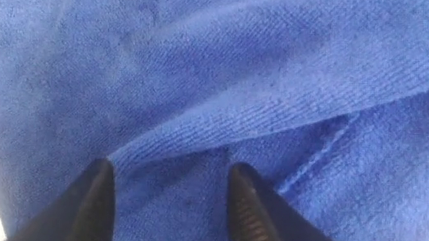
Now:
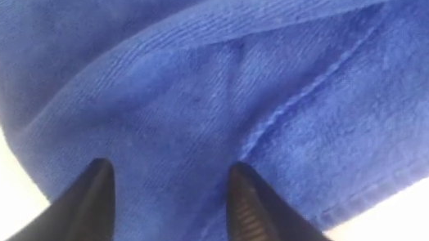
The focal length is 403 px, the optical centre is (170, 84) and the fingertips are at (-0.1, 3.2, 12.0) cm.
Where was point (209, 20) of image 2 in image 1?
[192, 132]
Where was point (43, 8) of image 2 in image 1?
[46, 116]
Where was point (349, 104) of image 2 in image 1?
[331, 207]
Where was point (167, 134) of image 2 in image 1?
[162, 238]
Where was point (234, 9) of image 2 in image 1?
[213, 122]
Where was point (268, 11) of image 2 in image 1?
[244, 124]
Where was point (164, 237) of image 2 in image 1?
out of view
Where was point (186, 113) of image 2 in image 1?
[179, 216]
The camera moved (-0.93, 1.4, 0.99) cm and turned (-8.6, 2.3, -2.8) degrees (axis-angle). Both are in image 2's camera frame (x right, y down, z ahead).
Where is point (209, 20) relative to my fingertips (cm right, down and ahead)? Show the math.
In image 1: (192, 132)
Lens distortion: small
Corrected for the turn = (192, 132) rotated by (8.6, -2.3, 2.8) degrees = (175, 72)
Disparity in y = 72 − 20 = 52 px
Pixels from centre = 72 − 84 = -12 px
Depth = (focal length × move down − pixels from centre × move ahead) / disparity = (403 × 1.4 − (-12) × 0.99) / 52 = (564.2 − (-11.88)) / 52 = 576.08 / 52 = 11.1 cm
Right of the camera = (x − centre x) × depth / focal length = (209 − 170) × 11.1 / 403 = 1.1 cm
Down from the camera = (y − centre y) × depth / focal length = (20 − 84) × 11.1 / 403 = -1.8 cm
From the fingertips = (right, down, depth) − fingertips = (1.1, -1.8, 11.1) − (-0.1, 3.2, 12.0) = (1.2, -5.0, -0.9) cm
Would closing now pinch that exact spot? no
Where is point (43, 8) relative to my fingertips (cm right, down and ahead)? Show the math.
In image 1: (46, 116)
Lens distortion: small
Corrected for the turn = (46, 116) rotated by (8.6, -2.3, 2.8) degrees = (28, 49)
Disparity in y = 49 − 8 = 41 px
Pixels from centre = 49 − 84 = -35 px
Depth = (focal length × move down − pixels from centre × move ahead) / disparity = (403 × 1.4 − (-35) × 0.99) / 41 = (564.2 − (-34.65)) / 41 = 598.85 / 41 = 14.6 cm
Right of the camera = (x − centre x) × depth / focal length = (43 − 170) × 14.6 / 403 = -4.6 cm
Down from the camera = (y − centre y) × depth / focal length = (8 − 84) × 14.6 / 403 = -2.8 cm
From the fingertips = (right, down, depth) − fingertips = (-4.6, -2.8, 14.6) − (-0.1, 3.2, 12.0) = (-4.5, -6.0, 2.6) cm
Would closing now pinch that exact spot? no
